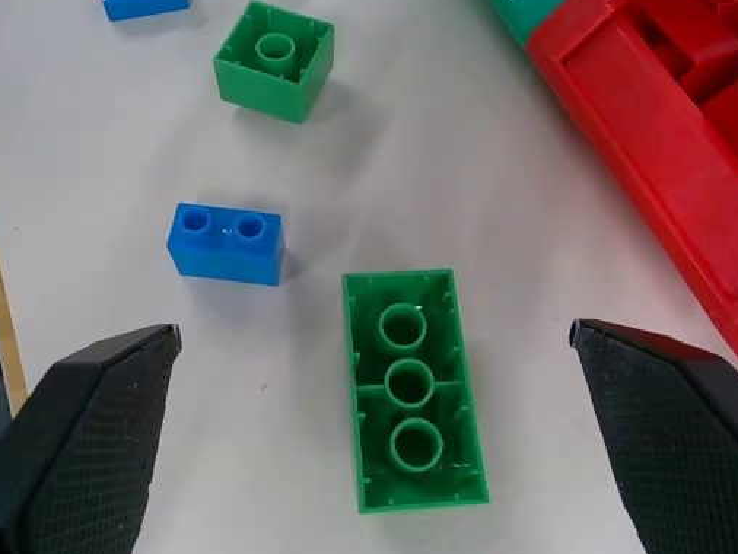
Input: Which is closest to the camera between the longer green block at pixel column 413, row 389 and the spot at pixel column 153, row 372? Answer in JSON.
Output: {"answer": "spot at pixel column 153, row 372"}
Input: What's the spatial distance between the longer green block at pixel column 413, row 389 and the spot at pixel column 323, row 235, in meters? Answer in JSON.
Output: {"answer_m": 0.062}
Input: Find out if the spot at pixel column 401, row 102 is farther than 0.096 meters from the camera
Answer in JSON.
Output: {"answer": true}
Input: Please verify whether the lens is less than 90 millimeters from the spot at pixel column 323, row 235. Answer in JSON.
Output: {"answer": false}
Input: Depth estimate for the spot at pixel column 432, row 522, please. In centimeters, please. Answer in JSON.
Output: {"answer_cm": 15.6}
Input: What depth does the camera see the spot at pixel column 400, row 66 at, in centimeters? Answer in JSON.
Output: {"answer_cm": 23.1}
